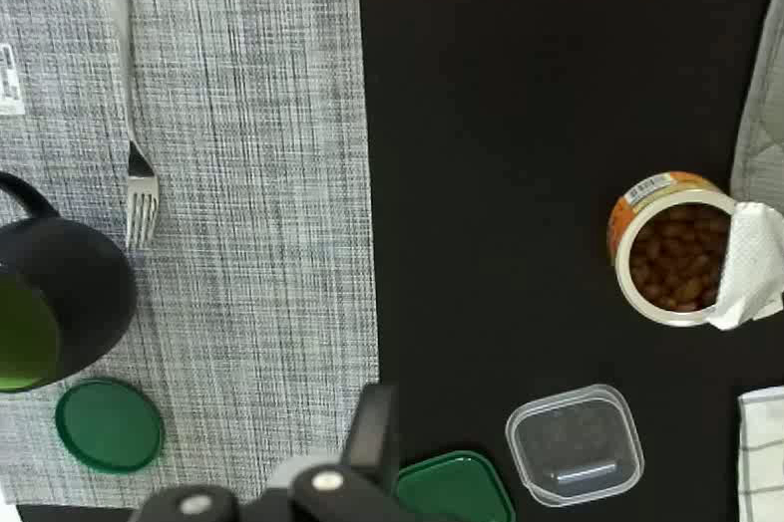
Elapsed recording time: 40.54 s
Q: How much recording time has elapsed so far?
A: The elapsed recording time is 40.54 s.
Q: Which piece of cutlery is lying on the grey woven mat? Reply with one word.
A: Fork
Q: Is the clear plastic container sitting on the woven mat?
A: No, it's on the black surface.
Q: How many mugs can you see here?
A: There is one mug.
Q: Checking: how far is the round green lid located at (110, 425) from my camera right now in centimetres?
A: 59.3
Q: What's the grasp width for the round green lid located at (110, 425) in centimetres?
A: 8.7
